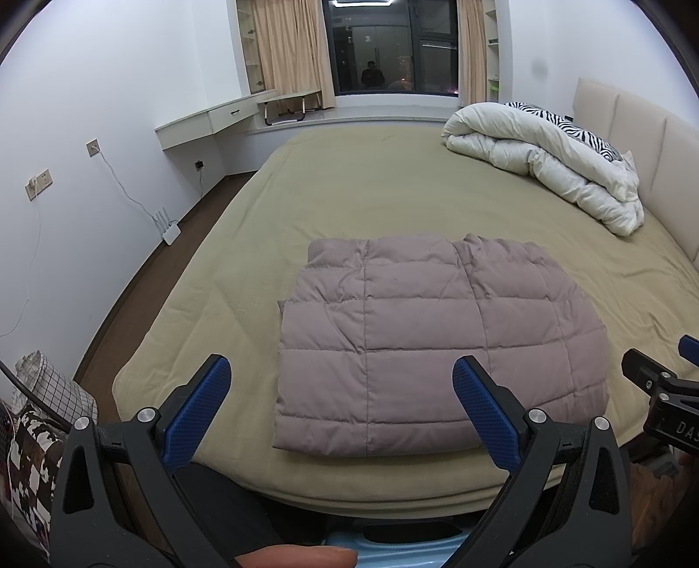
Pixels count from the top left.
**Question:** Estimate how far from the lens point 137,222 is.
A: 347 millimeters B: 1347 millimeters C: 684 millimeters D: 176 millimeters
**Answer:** B

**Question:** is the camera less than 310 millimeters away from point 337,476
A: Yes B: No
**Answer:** A

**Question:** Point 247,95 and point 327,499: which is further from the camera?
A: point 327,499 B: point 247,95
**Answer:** B

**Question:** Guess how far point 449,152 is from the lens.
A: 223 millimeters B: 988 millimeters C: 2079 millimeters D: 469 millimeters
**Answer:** B

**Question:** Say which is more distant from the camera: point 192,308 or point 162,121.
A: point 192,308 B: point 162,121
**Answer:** B

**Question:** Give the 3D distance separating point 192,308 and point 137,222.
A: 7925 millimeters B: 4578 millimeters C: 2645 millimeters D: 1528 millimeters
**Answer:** D

